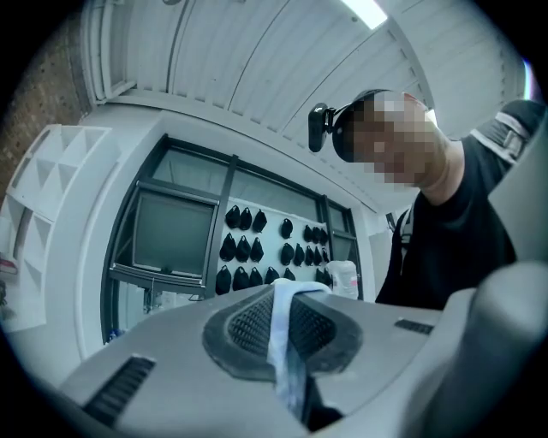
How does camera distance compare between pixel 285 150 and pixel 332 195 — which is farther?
pixel 332 195

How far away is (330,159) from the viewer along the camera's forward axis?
6.257ft

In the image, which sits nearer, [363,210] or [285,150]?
[285,150]

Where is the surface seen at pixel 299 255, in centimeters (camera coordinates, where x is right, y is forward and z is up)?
(28.9, 158.7, -44.8)

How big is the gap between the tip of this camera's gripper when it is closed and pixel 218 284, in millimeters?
1127

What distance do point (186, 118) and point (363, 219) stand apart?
3379 millimetres

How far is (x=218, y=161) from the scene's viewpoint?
61.12 inches

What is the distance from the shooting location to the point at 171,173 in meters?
1.22

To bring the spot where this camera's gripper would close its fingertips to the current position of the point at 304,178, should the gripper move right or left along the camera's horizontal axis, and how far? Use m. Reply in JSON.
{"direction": "right", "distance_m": 0.432}

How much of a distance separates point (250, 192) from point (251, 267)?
0.96 meters

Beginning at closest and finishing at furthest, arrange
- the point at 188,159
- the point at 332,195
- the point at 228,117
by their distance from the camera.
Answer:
the point at 228,117 < the point at 188,159 < the point at 332,195

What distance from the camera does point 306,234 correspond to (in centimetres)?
181.3

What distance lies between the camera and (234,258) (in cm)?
122.9

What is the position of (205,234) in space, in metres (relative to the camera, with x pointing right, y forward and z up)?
(-0.735, 1.228, -0.153)

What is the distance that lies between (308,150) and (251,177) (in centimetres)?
95.9

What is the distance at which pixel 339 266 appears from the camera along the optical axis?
1.27 metres

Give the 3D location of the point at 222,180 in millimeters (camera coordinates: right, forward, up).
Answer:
(-685, 1526, 497)

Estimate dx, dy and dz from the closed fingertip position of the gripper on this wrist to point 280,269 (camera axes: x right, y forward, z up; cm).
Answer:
(4.0, 134.5, -53.3)

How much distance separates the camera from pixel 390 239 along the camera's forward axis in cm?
191.7

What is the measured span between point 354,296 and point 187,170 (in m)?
2.36

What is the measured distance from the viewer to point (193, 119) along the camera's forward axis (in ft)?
3.48

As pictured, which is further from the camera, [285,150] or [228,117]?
[285,150]

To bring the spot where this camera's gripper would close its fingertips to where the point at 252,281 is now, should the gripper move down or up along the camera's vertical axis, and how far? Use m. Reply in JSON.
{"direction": "down", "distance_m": 0.541}

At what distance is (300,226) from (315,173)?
860 mm

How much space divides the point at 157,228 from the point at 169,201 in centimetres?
29.9

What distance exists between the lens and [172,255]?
41.02 inches

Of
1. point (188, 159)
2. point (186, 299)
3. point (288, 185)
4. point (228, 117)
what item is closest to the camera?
point (186, 299)
